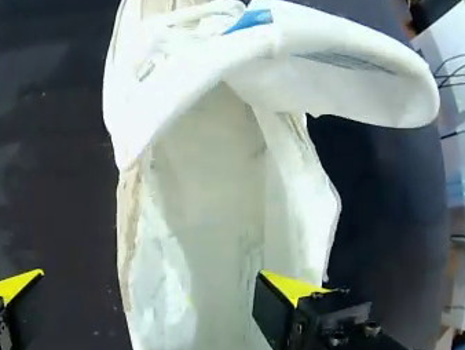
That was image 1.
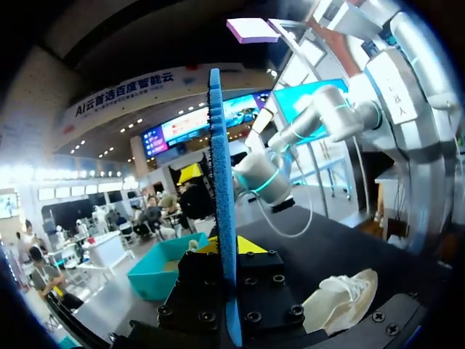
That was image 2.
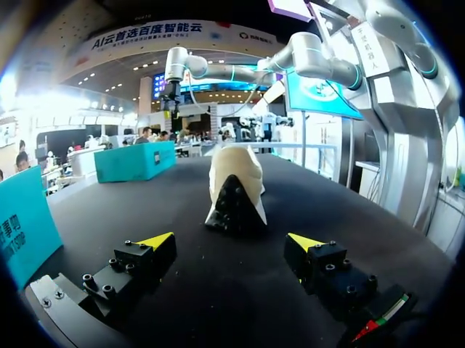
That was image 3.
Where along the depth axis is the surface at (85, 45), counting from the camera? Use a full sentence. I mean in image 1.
The distance from the camera to the surface at (85, 45) comes out to 18.9 centimetres.

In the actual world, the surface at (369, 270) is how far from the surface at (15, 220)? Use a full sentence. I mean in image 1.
A straight line from the surface at (369, 270) to the surface at (15, 220) would be 29.4 centimetres long.

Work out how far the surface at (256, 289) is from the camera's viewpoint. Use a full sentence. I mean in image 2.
The distance between the lens and the surface at (256, 289) is 5.9 centimetres.

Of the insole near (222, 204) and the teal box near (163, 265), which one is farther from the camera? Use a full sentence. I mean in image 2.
Depth comparison of the teal box near (163, 265) and the insole near (222, 204): the farther is the teal box.

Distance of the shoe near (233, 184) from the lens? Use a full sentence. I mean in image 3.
The shoe near (233, 184) appears at a camera distance of 19.0 centimetres.

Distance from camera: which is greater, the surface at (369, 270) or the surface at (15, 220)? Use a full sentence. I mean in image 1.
Comparing how far the surface at (369, 270) and the surface at (15, 220) are from the camera, the farther is the surface at (369, 270).

